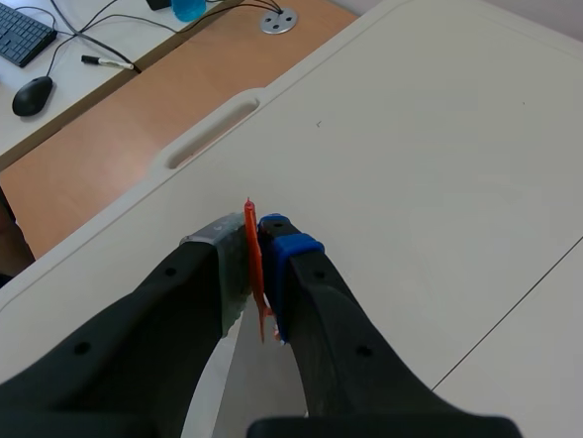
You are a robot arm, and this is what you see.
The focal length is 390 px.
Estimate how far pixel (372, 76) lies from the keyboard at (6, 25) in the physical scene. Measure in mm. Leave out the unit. 997
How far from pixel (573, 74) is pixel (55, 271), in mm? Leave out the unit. 441
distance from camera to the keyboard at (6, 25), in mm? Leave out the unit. 912
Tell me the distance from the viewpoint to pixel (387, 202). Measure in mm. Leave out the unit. 285
